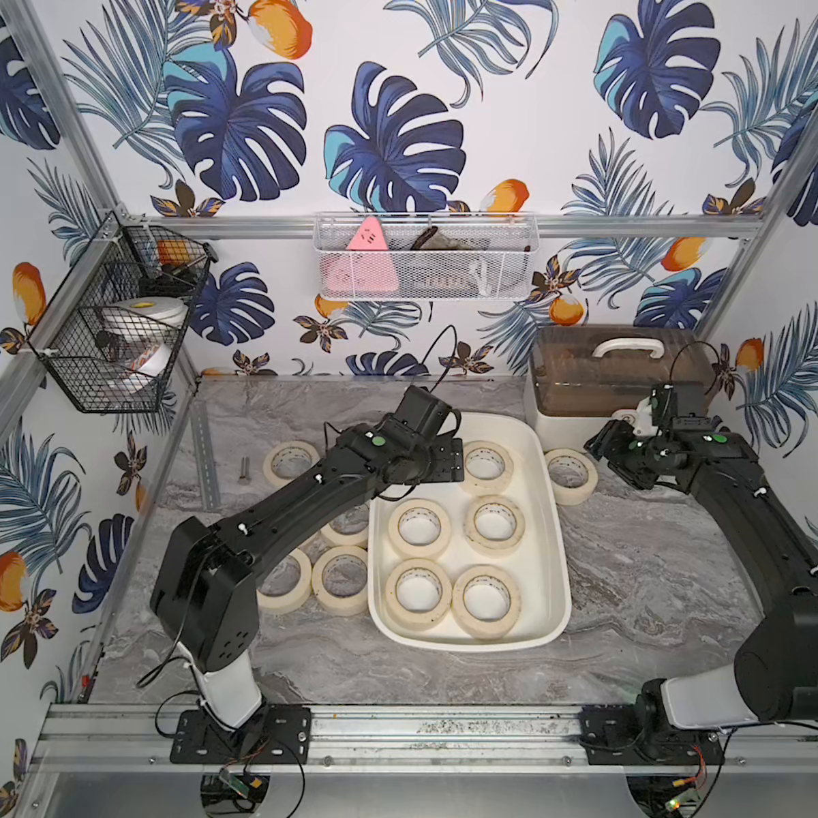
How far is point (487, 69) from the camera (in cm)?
76.9
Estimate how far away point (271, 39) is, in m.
0.739
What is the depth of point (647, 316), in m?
1.125
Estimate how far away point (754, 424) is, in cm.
100.0
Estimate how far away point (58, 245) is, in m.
0.814
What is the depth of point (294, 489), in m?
0.535
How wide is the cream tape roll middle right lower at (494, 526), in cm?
11.1
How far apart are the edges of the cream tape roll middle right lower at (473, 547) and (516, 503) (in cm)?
12.0
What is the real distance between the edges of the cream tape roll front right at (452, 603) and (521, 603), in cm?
11.8
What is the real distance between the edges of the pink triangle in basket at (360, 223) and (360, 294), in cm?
12.4
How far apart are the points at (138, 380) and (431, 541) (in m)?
0.555
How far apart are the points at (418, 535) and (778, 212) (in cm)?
87.5
